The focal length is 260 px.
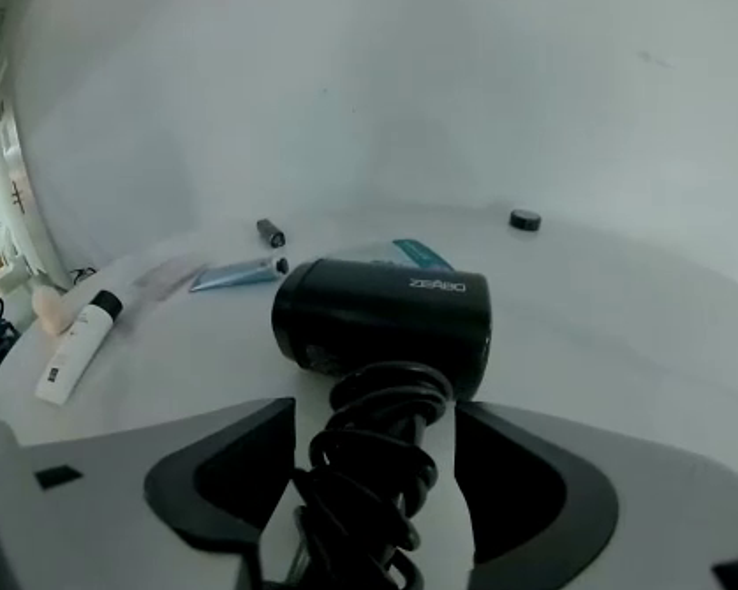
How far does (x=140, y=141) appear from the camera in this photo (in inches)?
22.40

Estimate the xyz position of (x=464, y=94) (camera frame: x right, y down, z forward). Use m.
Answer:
(0.154, -0.320, 0.343)

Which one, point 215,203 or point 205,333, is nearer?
point 205,333

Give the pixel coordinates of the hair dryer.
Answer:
[386, 317]

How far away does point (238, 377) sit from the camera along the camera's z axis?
181 millimetres

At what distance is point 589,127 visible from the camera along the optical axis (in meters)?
0.306

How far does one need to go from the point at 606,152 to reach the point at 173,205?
3.420 feet

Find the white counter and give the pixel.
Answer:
[654, 298]

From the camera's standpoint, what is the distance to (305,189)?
1.696 feet

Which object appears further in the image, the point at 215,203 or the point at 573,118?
the point at 215,203

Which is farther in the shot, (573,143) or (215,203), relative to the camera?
(215,203)

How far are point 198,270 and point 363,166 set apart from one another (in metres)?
0.333

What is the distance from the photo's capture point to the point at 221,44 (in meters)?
0.378

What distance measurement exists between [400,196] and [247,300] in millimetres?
338

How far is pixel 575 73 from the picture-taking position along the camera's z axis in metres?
0.268

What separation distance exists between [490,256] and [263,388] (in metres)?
0.309

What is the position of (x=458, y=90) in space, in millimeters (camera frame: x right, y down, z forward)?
(145, -325, 342)

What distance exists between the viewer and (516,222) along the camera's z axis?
40.2 centimetres

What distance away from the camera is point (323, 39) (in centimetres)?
34.4
